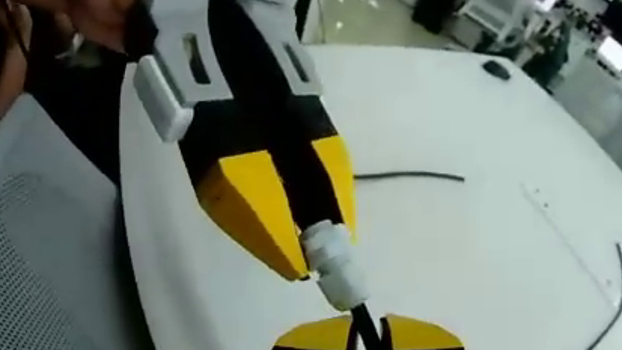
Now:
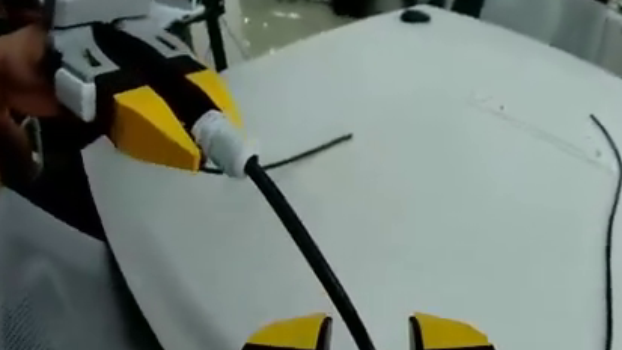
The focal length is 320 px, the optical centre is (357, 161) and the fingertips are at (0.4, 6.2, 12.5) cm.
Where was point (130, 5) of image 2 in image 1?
out of view
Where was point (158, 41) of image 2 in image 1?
[287, 55]
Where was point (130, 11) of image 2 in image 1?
out of view
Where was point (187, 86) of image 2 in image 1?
[312, 164]
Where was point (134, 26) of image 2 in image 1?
[262, 14]
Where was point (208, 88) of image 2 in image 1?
[334, 172]
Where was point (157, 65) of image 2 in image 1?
[281, 107]
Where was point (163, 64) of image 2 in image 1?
[288, 105]
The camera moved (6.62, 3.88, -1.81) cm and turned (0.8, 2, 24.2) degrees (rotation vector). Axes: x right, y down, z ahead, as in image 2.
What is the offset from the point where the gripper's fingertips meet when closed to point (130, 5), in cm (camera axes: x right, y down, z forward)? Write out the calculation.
Match in image 1: out of view, so can't triangulate
Depth by eye ≈ 14.1 cm
Right of the camera ≈ -14.0 cm
Down from the camera ≈ -9.6 cm
Offset = (right, down, depth) - fingertips = (-14.0, -9.6, 14.1) - (0.4, 6.2, 12.5) = (-14.4, -15.8, 1.6) cm
Is that point where the fingertips would close? no
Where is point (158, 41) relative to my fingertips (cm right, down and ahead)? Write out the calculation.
Match in image 1: (287, 55)
Lens distortion: too large to triangulate
Depth by eye ≈ 14.9 cm
Right of the camera ≈ -11.5 cm
Down from the camera ≈ -6.9 cm
Offset = (right, down, depth) - fingertips = (-11.5, -6.9, 14.9) - (0.4, 6.2, 12.5) = (-11.9, -13.1, 2.4) cm
Is that point where the fingertips would close? no
